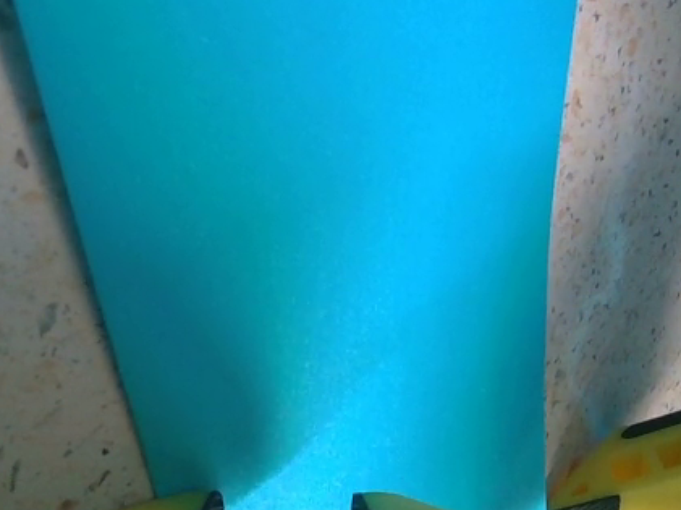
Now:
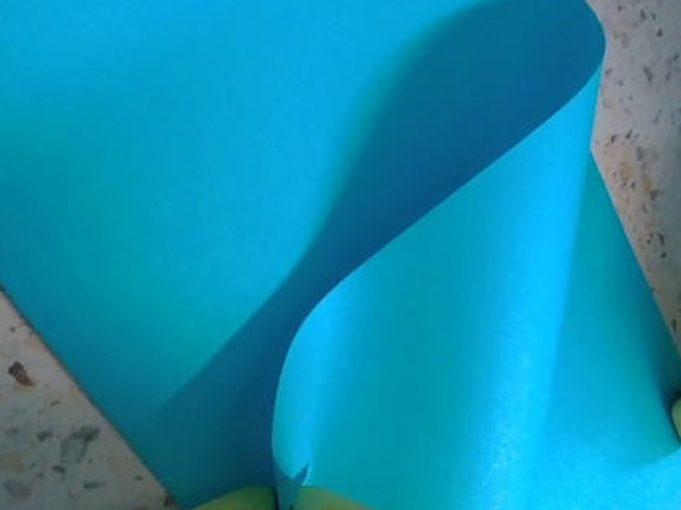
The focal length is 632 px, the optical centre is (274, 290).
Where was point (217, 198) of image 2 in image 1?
[300, 420]
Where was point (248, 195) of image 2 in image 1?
[321, 417]
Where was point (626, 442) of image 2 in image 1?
out of view
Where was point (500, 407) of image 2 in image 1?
out of view
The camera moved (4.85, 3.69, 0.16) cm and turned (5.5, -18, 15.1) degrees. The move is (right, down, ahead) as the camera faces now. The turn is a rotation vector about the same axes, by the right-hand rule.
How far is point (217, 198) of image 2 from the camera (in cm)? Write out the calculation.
In image 1: (300, 420)
Lens distortion: small
Without the rotation = (300, 420) rotated by (-5.5, 18, -15.1) degrees = (556, 456)
Disparity in x = 556 − 217 = 339 px
Pixels from centre = 556 − 274 = 282 px
Depth = (focal length × move right − pixels from centre × move ahead) / disparity = (632 × 4.85 − 282 × 0.16) / 339 = (3065.2 − 45.12) / 339 = 3020.08 / 339 = 8.9 cm
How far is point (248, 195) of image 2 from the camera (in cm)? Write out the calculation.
In image 1: (321, 417)
Lens distortion: small
Without the rotation = (321, 417) rotated by (-5.5, 18, -15.1) degrees = (579, 449)
Disparity in x = 579 − 248 = 331 px
Pixels from centre = 579 − 274 = 305 px
Depth = (focal length × move right − pixels from centre × move ahead) / disparity = (632 × 4.85 − 305 × 0.16) / 331 = (3065.2 − 48.8) / 331 = 3016.4 / 331 = 9.1 cm
